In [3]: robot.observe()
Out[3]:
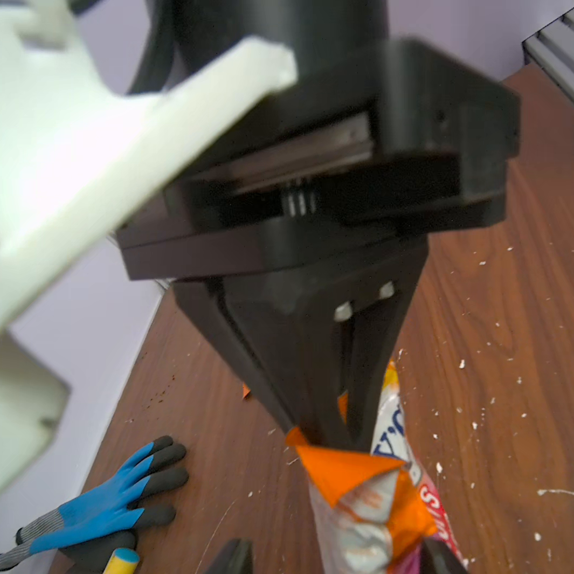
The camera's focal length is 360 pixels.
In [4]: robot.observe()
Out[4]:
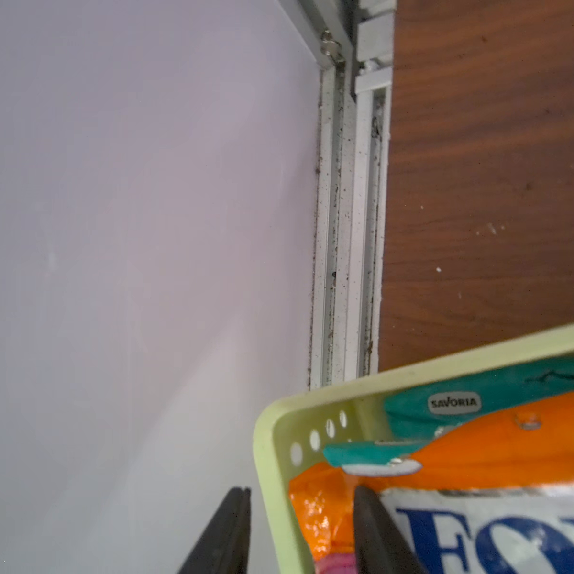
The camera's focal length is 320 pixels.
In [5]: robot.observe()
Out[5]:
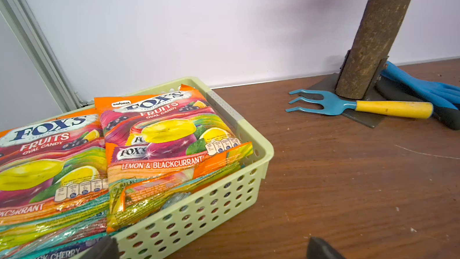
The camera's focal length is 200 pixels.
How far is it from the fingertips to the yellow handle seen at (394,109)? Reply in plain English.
The yellow handle seen at (394,109) is 404mm away.
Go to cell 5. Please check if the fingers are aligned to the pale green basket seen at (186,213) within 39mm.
nope
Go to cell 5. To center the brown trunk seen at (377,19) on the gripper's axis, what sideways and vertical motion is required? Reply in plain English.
265mm right and 90mm up to line up with the brown trunk seen at (377,19).
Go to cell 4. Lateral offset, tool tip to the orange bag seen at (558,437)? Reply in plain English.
66mm right.
